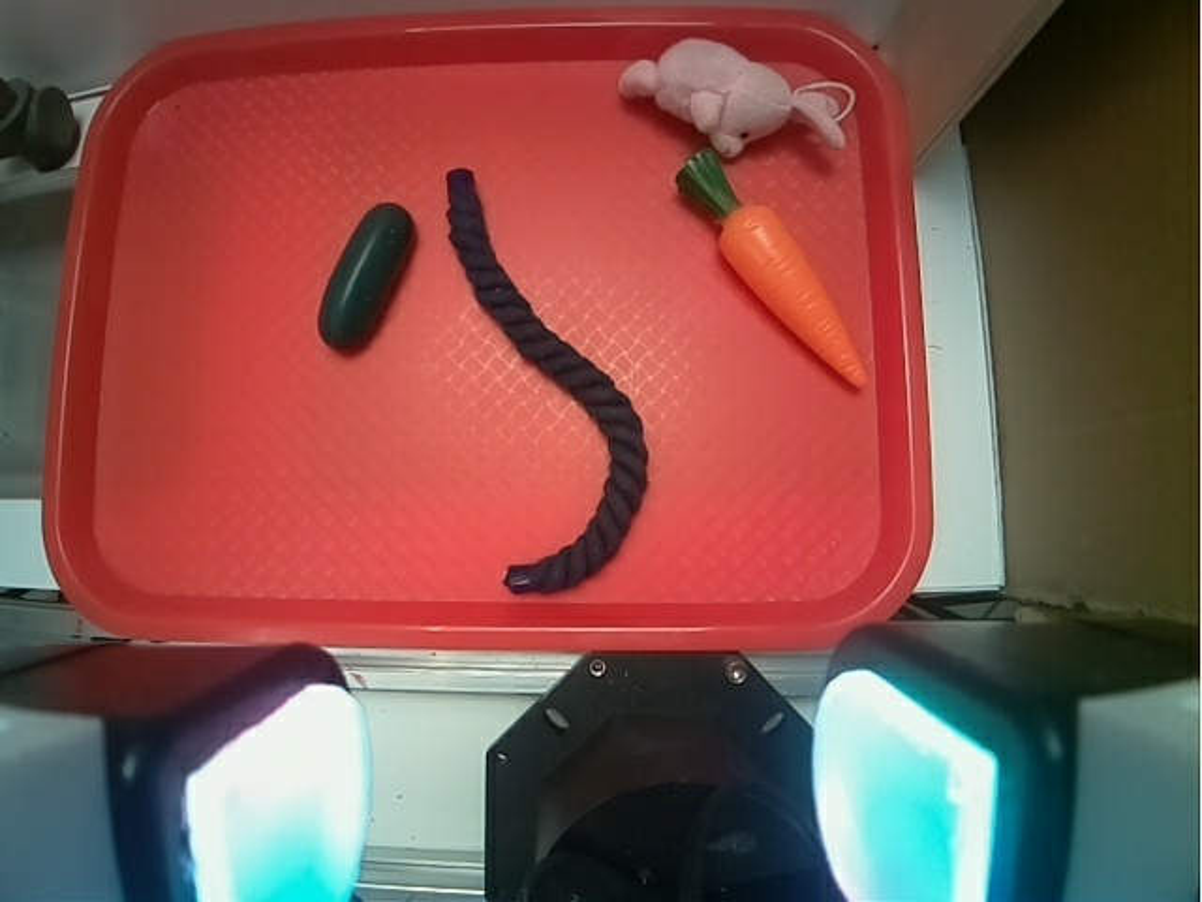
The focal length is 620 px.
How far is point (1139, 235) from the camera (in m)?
0.197
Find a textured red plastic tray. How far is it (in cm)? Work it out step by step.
Location: (209, 510)
Edge pixels: (59, 335), (921, 327)
Span in pixels = sqrt((921 - 59)^2 + (335 - 327)^2) = 862 px
Physical span ≈ 41.9 cm
Depth = focal length * physical span / span in pixels = 620 * 41.9 / 862 = 30.1 cm
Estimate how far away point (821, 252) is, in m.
0.296
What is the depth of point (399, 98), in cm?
30.9
